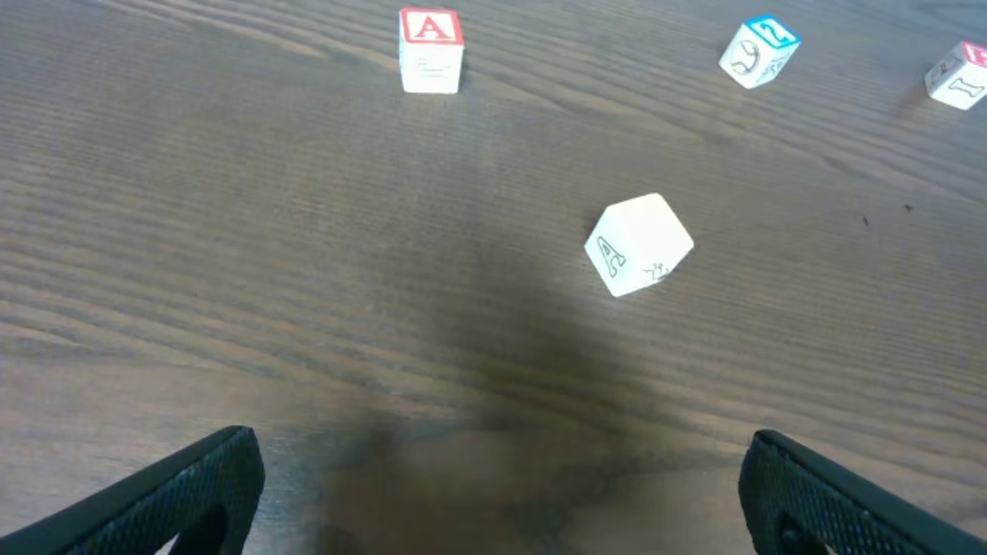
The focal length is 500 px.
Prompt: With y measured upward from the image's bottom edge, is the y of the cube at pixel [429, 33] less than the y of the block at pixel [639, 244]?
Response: No

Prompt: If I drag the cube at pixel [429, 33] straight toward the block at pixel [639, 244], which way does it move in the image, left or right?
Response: Right

